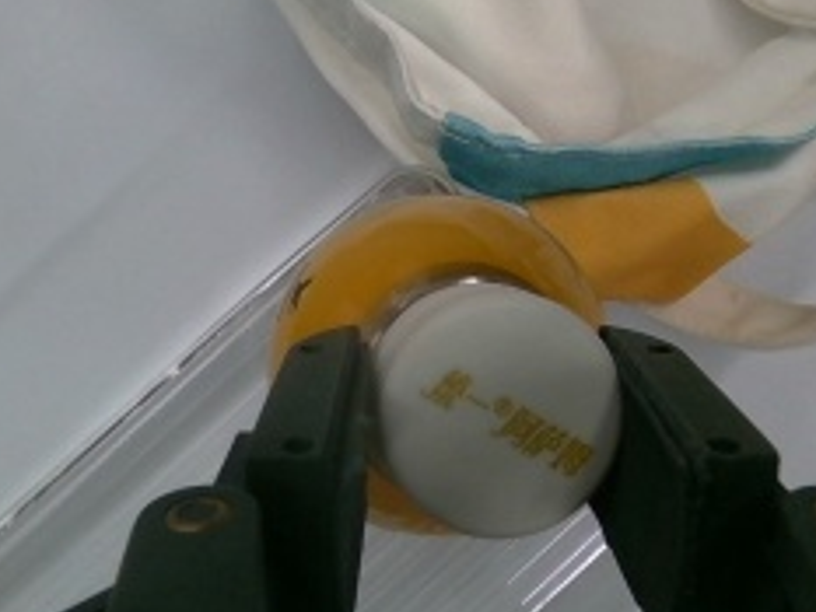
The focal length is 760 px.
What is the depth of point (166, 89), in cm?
24.5
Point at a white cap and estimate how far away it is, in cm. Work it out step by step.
Position in the image: (495, 375)
Edge pixels: (497, 285), (497, 536)
Span in pixels = 536 - 285 = 251 px
True span: about 3.1 cm
Distance = focal length * true span / span in pixels = 760 * 3.1 / 251 = 9.4 cm
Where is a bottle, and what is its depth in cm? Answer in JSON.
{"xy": [397, 264], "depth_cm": 12.4}
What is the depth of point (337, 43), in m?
0.199
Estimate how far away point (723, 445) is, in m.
0.077
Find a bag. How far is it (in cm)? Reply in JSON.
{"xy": [646, 75], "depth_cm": 25.8}
